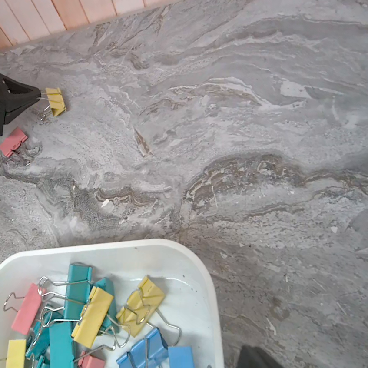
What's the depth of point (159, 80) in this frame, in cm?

Around 46 cm.

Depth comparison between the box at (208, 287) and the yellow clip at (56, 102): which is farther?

The farther one is the yellow clip.

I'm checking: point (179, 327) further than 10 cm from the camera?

Yes

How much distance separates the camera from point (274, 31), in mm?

Looks like 448 mm.

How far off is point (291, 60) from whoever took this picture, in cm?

Depth: 42 cm.

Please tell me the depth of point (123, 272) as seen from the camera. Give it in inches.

It's roughly 12 in from the lens.

